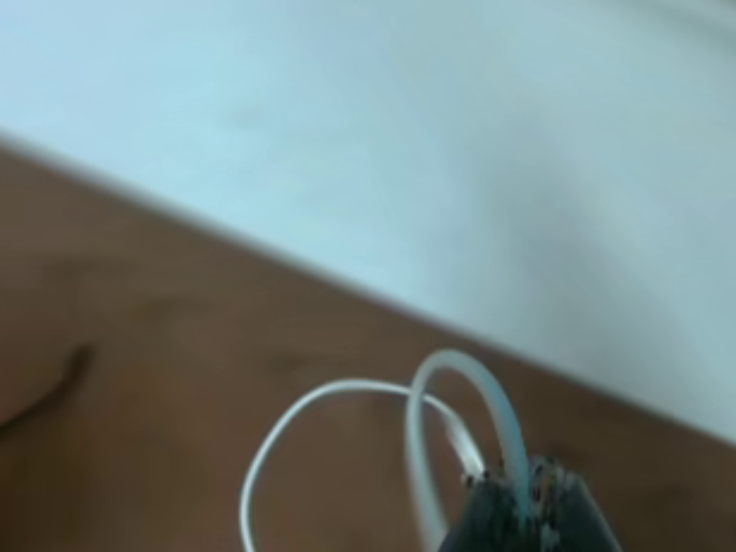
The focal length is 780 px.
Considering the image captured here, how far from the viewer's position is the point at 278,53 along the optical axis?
57.7cm

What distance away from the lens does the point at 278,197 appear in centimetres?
68.8

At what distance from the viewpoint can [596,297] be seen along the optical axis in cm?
61.6

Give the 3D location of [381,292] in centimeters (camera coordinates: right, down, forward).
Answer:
(1.5, 1.5, 72.4)

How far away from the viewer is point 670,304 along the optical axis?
0.586 meters

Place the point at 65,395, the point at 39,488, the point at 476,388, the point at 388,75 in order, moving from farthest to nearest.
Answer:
the point at 476,388 → the point at 65,395 → the point at 39,488 → the point at 388,75

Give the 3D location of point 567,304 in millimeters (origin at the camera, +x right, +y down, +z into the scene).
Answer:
(168, 24, 634)

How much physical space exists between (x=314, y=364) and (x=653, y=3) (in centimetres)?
39.9

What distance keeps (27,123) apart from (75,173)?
0.187 feet

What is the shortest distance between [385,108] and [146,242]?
11.04 inches

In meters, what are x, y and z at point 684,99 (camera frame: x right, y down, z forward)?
(0.199, -0.112, 0.461)

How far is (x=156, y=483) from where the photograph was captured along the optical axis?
0.600 metres

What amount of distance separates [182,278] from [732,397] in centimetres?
49.2

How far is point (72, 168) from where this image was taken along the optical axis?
77.4 cm

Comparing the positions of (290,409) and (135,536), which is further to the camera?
(290,409)

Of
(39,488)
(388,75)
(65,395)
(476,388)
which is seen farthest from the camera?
(476,388)

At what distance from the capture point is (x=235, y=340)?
2.243ft

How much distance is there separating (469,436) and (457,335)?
0.328 feet

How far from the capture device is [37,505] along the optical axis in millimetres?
582

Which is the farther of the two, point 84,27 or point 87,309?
point 87,309

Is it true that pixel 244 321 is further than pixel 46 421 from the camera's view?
Yes

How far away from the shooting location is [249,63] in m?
0.594

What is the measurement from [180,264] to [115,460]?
188 mm
